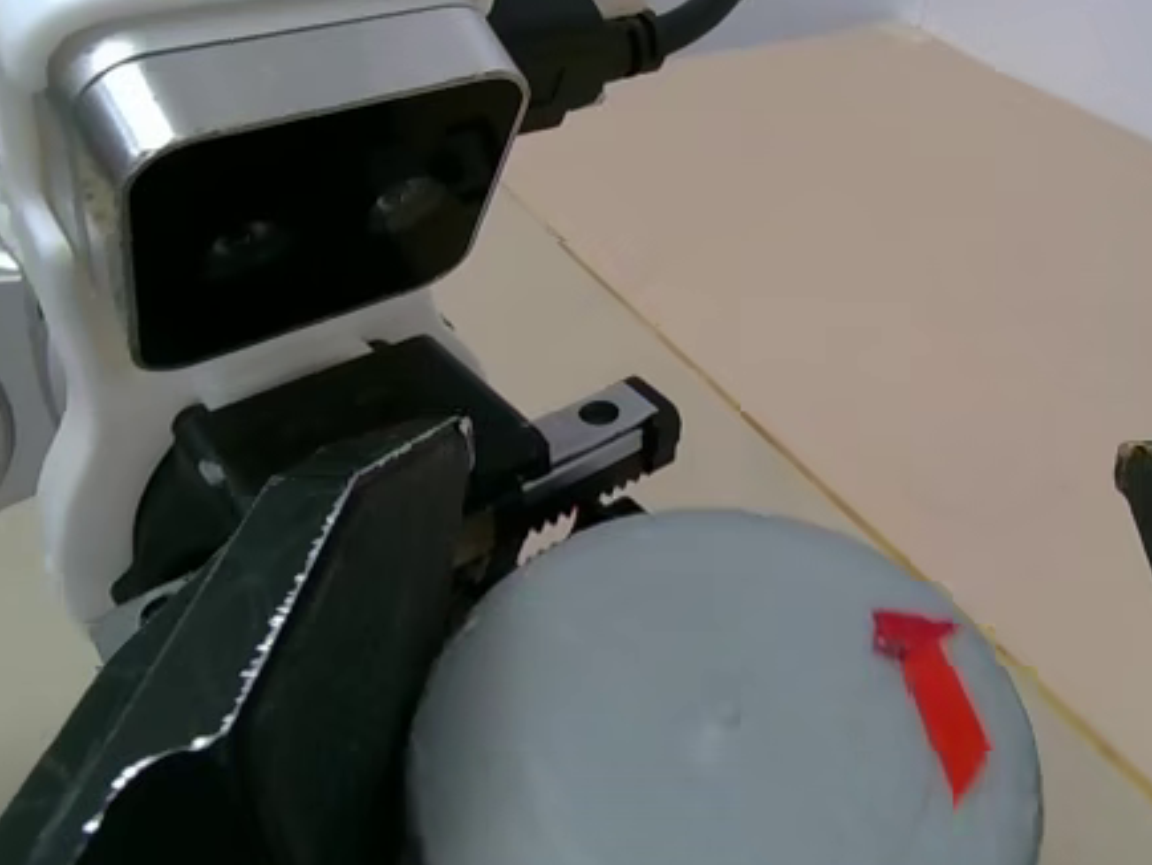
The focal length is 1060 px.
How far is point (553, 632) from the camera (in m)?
0.085
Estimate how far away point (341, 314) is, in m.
0.127
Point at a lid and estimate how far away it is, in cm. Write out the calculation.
Location: (725, 754)
Edge pixels: (428, 692), (1035, 794)
Span in the image = sqrt((1035 - 428)**2 + (794 - 692)**2) = 616 px
Actual span ~ 4.6 cm
Depth = focal length * actual span / span in the image = 1060 * 4.6 / 616 = 7.9 cm
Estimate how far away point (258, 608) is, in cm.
6.3
